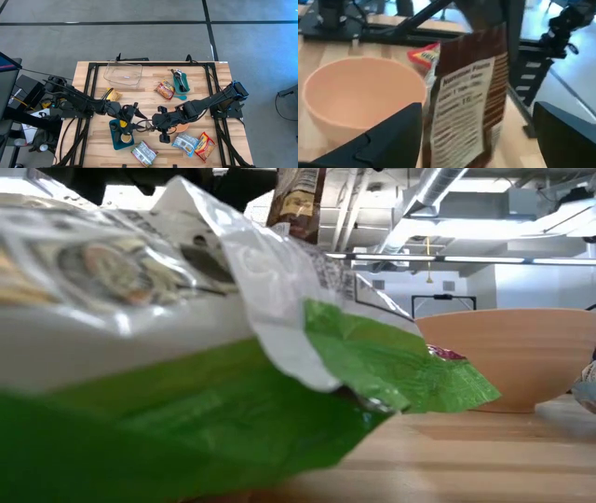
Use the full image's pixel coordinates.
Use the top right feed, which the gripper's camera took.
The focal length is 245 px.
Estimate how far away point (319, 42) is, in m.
0.51
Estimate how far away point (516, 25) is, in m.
0.14
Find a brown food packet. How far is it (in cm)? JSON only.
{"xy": [467, 114], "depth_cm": 12.0}
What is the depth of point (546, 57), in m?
0.71
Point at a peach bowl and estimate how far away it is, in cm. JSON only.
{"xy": [364, 95], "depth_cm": 37.0}
